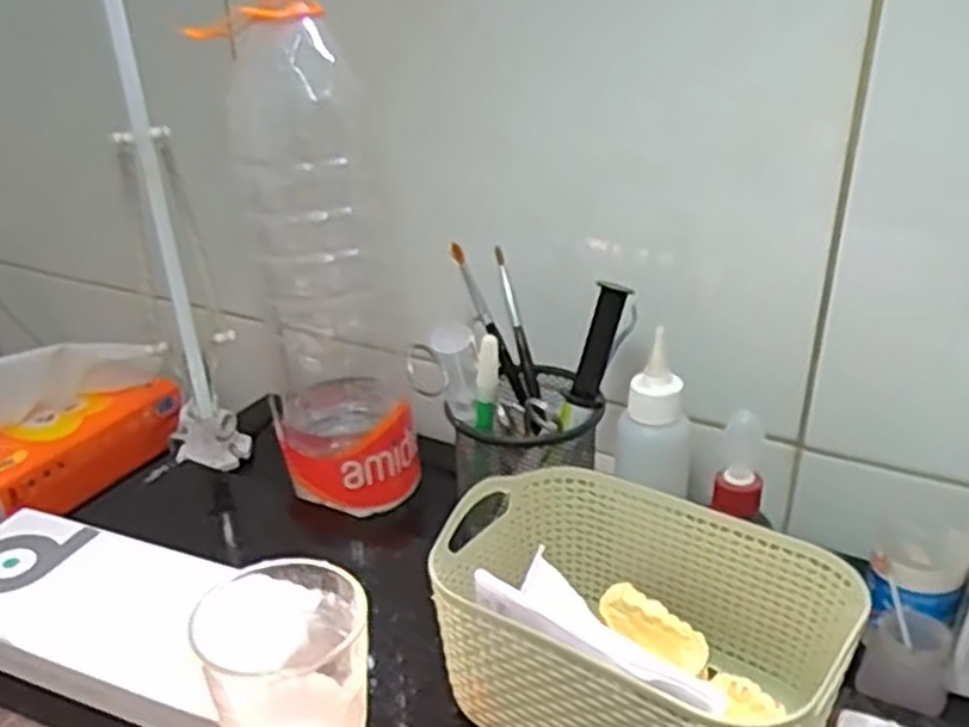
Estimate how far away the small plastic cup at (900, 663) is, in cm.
43.3
